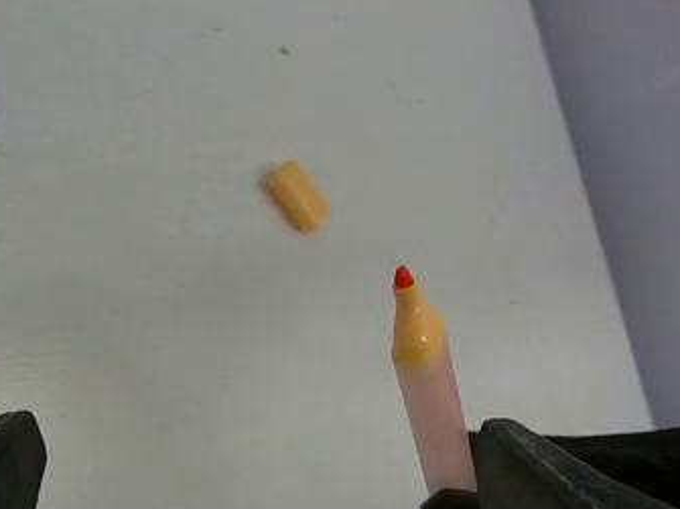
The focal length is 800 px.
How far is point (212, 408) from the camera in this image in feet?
1.32

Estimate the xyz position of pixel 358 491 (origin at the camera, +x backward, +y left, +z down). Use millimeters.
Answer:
(-457, -11, 139)

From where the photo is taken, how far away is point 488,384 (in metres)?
0.59

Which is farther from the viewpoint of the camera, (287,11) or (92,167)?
(287,11)

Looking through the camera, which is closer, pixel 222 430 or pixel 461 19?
pixel 222 430

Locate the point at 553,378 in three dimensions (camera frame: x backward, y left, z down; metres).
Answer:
(-0.656, -0.173, 0.102)

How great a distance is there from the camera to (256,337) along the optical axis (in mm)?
438

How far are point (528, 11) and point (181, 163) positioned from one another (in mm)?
518

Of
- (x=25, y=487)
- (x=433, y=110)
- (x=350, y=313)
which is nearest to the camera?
(x=25, y=487)

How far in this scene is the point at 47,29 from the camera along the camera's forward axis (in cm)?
40.4

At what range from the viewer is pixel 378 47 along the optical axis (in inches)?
24.31

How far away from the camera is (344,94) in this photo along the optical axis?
569 millimetres

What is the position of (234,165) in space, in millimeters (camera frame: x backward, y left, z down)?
(-469, 62, -51)

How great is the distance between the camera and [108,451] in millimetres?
351

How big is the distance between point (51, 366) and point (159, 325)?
64mm

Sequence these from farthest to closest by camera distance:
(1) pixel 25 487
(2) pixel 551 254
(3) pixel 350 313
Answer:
(2) pixel 551 254 → (3) pixel 350 313 → (1) pixel 25 487

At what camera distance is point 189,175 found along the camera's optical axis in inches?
17.40

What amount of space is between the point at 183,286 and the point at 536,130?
18.28 inches

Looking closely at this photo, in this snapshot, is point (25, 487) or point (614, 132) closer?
point (25, 487)

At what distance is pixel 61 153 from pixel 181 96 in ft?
0.30

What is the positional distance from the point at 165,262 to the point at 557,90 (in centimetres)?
60.6

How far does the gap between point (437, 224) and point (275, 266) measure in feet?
0.58

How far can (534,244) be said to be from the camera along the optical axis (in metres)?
0.70
